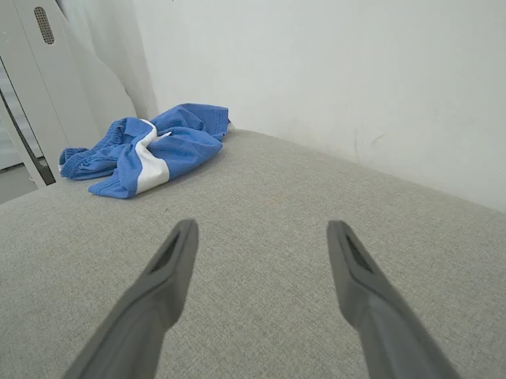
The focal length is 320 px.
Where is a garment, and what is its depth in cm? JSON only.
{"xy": [148, 152], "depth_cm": 39.4}
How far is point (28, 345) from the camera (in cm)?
21.7
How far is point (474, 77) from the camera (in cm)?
38.2
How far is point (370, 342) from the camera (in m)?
0.074
